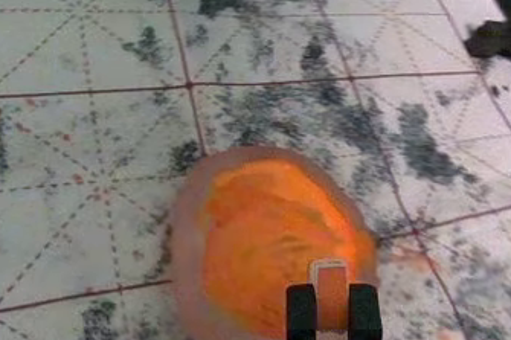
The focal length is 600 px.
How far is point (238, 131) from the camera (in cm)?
30.9
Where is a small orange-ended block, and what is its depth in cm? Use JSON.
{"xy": [330, 299], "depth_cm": 15.3}
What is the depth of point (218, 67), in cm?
32.9
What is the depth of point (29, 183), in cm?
25.8
